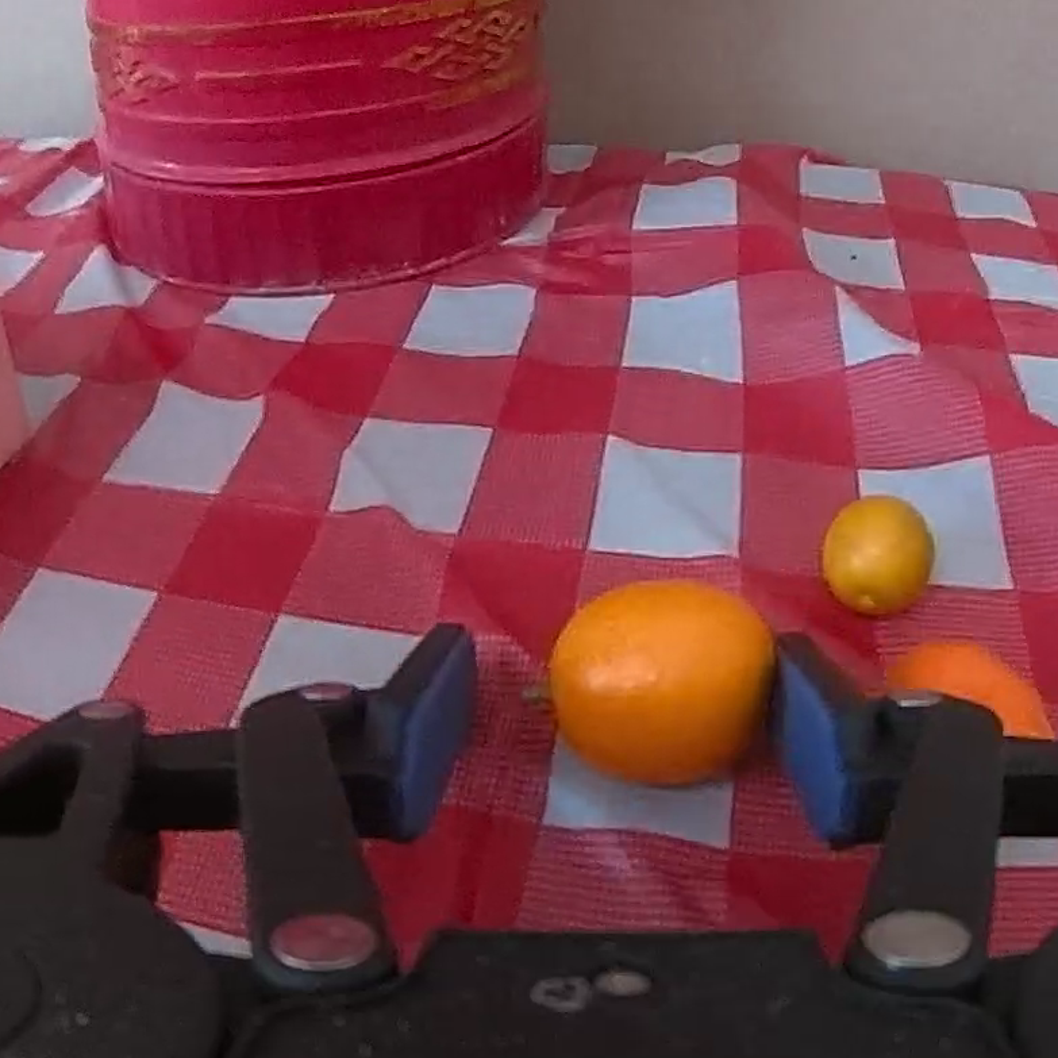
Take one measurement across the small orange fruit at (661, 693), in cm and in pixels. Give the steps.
True size ≈ 3.1 cm
Edge pixels: (661, 581), (661, 785)
Size in the image = 785 − 581 = 204 px
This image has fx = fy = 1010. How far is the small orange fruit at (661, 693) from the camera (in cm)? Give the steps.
Depth = focal length × true size / size in the image = 1010 × 3.1 / 204 = 15.3 cm
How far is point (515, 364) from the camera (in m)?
0.251
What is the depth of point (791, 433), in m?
0.233
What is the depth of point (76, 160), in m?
0.351
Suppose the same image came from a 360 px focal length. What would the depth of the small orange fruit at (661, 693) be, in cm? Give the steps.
Depth = focal length × true size / size in the image = 360 × 3.1 / 204 = 5.5 cm
